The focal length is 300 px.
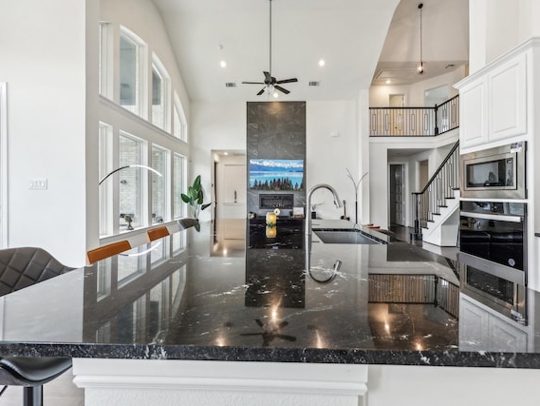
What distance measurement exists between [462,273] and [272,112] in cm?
745

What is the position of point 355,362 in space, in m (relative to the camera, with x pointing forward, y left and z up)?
(0.49, -0.14, -0.26)

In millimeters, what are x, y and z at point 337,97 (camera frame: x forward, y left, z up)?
(7805, -1760, 2746)

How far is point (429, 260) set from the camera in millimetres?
1292

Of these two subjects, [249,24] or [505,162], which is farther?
[249,24]

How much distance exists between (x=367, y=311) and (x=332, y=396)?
19cm

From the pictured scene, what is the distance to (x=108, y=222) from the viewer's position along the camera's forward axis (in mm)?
4113

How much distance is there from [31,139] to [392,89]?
944 centimetres

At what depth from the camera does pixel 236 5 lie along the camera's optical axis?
5766 mm

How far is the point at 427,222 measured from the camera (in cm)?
657

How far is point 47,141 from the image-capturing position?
307cm

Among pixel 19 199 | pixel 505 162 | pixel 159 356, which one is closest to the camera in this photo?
pixel 159 356

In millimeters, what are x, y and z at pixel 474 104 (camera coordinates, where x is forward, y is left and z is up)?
(2971, -2041, 981)

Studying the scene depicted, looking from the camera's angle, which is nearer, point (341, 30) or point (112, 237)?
point (112, 237)

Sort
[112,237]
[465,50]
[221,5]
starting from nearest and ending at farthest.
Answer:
[112,237] < [221,5] < [465,50]

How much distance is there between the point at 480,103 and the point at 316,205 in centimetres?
527

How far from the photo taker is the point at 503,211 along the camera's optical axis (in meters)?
2.59

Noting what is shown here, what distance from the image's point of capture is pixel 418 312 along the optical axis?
0.67 m

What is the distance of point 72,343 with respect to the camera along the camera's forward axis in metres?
0.52

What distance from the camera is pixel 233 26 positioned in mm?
6181

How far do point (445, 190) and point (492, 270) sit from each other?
4.24 meters

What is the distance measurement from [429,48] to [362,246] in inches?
313

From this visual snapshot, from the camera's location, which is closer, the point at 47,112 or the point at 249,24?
the point at 47,112
